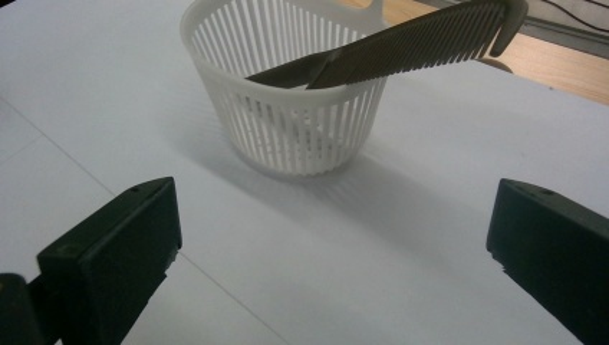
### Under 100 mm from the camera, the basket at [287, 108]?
no

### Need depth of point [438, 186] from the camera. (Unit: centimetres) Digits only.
23.4

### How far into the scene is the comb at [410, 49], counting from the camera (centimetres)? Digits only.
14.4

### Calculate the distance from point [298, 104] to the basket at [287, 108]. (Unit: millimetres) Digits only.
7

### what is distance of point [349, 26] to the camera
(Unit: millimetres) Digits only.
206

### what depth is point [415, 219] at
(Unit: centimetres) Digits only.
22.1

